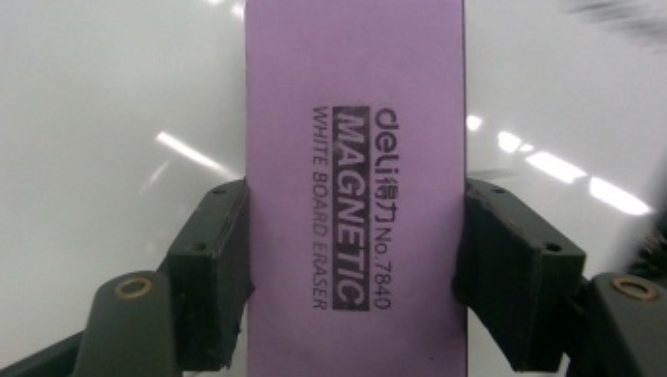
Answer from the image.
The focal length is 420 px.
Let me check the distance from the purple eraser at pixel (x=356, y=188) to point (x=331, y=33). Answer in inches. 1.4
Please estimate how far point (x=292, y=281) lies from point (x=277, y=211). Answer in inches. 0.7
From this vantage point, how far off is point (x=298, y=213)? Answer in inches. 3.8
